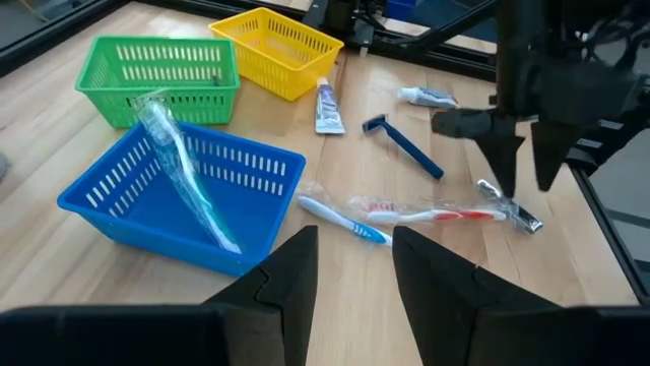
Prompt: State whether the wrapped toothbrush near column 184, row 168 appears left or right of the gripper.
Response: left

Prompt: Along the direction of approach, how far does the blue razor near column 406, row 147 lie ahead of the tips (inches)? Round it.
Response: 12 inches

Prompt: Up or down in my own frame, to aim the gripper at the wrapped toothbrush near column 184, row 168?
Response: down

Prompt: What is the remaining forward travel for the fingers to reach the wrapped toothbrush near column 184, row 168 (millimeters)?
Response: 167 millimeters

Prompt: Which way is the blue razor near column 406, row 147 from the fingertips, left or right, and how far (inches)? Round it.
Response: right: 3 inches

